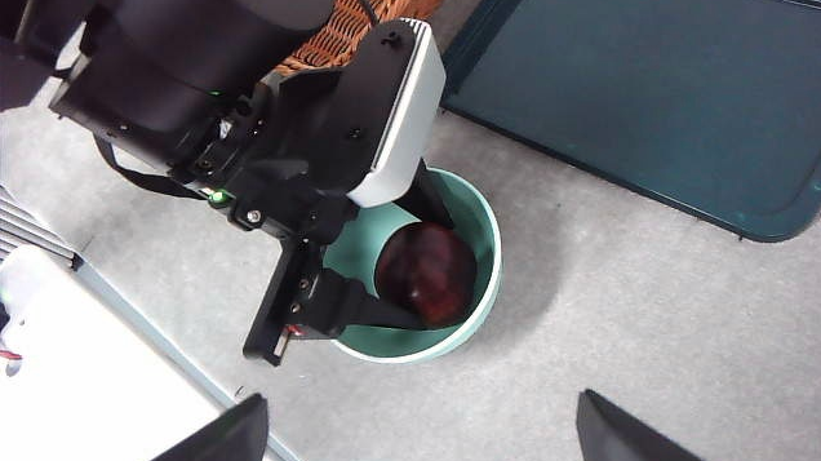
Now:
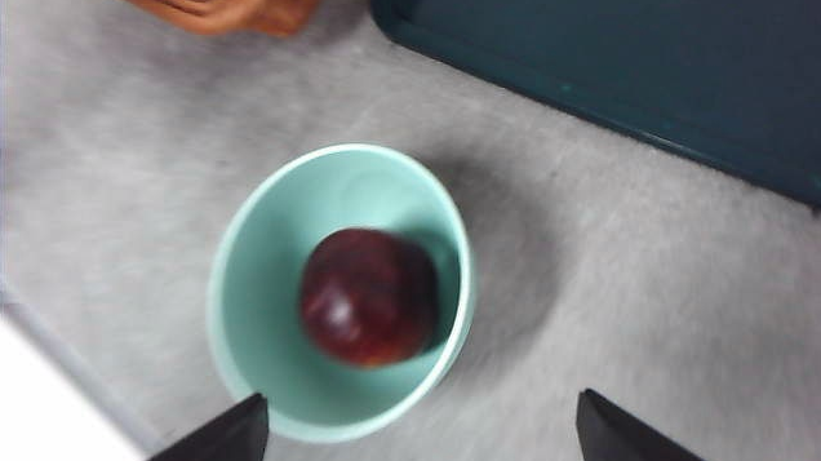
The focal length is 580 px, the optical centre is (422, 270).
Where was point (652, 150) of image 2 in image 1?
[629, 192]
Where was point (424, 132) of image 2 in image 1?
[463, 172]
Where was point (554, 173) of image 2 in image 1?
[559, 204]
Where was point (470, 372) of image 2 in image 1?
[490, 341]
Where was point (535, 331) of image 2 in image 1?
[540, 313]
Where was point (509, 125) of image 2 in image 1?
[528, 170]
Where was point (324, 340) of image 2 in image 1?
[390, 296]
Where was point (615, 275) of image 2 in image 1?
[600, 276]
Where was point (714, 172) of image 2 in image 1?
[672, 208]
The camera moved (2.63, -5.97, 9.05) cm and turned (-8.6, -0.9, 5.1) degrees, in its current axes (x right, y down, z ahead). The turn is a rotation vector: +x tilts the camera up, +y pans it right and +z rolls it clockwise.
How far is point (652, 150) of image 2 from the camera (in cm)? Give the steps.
Match in image 1: (629, 192)
Lens distortion: small
With the camera's turn undone = (629, 192) rotated by (8.6, 0.9, -5.1) degrees = (635, 81)
Disparity in y = 81 − 150 = -69 px
Pixels from centre = 81 − 270 = -189 px
Depth = (focal length × move down − pixels from centre × move ahead) ÷ disparity = (580 × (-5.97) − (-189) × 9.05) ÷ (-69) = (-3462.6 − (-1710.45)) ÷ (-69) = -1752.15 ÷ (-69) = 25.4 cm
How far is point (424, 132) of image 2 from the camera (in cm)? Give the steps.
Match in image 1: (463, 172)
Lens distortion: small
With the camera's turn undone = (463, 172) rotated by (8.6, 0.9, -5.1) degrees = (461, 75)
Disparity in y = 75 − 132 = -57 px
Pixels from centre = 75 − 270 = -195 px
Depth = (focal length × move down − pixels from centre × move ahead) ÷ disparity = (580 × (-5.97) − (-195) × 9.05) ÷ (-57) = (-3462.6 − (-1764.75)) ÷ (-57) = -1697.85 ÷ (-57) = 29.8 cm
